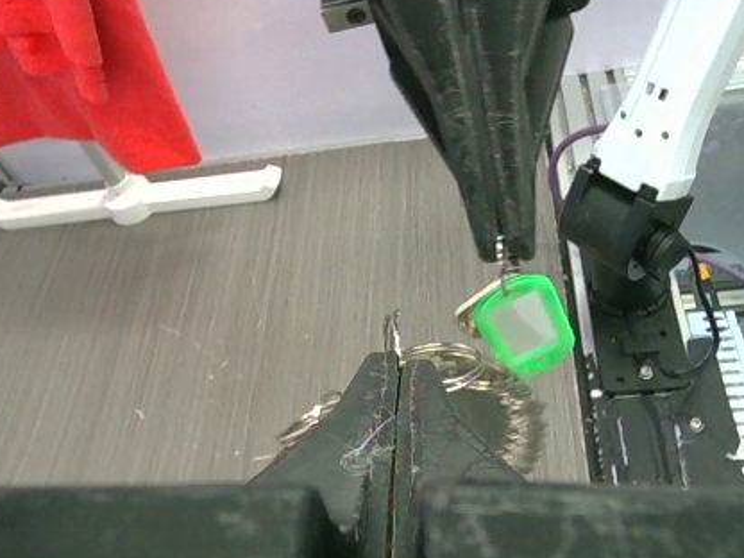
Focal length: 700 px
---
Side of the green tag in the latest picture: right.
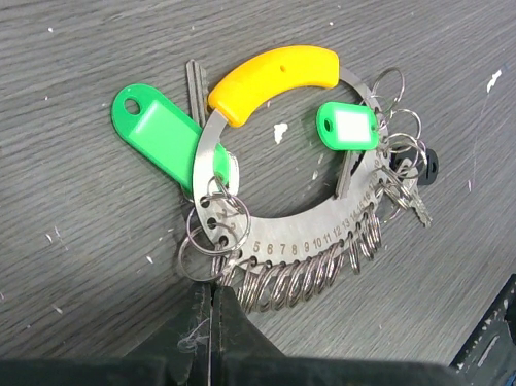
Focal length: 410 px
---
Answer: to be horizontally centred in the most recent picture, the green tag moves right.
